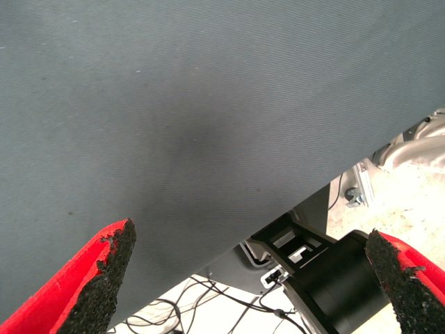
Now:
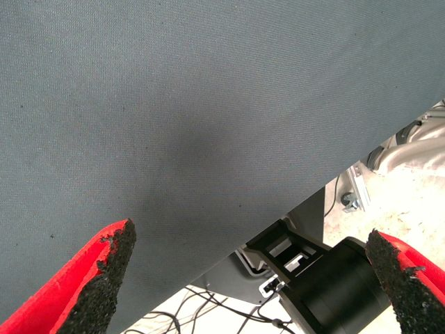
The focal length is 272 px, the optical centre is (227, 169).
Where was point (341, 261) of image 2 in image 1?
[347, 253]
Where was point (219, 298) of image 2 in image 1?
[220, 287]
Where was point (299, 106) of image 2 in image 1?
[322, 90]
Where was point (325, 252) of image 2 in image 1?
[330, 244]
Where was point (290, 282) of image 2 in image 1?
[295, 273]
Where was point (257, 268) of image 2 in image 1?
[260, 259]
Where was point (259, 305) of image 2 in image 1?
[260, 296]
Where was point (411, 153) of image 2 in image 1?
[418, 150]
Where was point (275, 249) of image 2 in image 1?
[279, 240]
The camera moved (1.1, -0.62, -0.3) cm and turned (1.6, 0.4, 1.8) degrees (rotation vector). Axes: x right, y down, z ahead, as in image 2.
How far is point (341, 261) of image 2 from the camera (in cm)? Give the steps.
In image 1: (347, 253)
Lens distortion: small
Without the rotation = (347, 253) rotated by (-1.6, -0.4, -1.8) degrees = (349, 257)
Parallax in x = 349 − 341 = 8 px, too small to triangulate
Depth by eye ≈ 44.6 cm
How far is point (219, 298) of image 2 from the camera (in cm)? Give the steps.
In image 1: (220, 287)
Lens distortion: small
Without the rotation = (220, 287) rotated by (-1.6, -0.4, -1.8) degrees = (222, 296)
Parallax in x = 222 − 219 = 3 px, too small to triangulate
Depth by eye ≈ 91.6 cm
